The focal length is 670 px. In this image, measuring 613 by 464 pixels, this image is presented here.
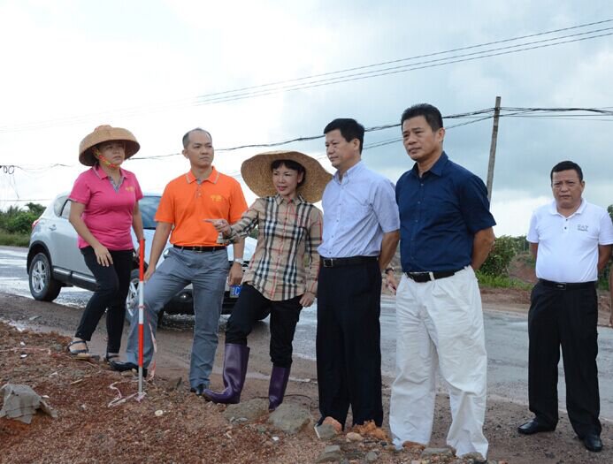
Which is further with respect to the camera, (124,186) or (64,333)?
(64,333)

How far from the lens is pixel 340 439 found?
159 inches

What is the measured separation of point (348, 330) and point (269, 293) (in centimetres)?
64

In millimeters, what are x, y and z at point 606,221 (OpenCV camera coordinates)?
(2266, -80, 5070)

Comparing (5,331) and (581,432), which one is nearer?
(581,432)

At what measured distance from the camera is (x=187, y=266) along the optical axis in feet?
17.0

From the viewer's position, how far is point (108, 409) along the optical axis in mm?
4457

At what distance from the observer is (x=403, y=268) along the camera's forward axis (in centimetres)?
436

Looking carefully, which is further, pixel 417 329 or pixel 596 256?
pixel 596 256

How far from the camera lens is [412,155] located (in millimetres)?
4223

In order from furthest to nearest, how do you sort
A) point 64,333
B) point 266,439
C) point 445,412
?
point 64,333 → point 445,412 → point 266,439

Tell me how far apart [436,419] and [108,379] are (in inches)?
103

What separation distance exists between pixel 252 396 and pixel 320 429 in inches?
67.5

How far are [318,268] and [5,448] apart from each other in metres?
2.31

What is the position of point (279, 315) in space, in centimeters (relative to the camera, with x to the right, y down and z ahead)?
(-19, 61, 489)

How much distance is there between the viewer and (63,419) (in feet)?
14.2

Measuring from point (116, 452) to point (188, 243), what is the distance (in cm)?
176

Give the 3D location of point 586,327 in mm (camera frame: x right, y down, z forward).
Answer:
(2089, 714, 5016)

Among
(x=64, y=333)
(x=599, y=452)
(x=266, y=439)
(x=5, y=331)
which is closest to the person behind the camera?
(x=266, y=439)

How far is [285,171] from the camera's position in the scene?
4.86 meters

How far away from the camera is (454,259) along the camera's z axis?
4074 mm

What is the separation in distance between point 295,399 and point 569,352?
7.46 feet

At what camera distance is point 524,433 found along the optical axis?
5.15m
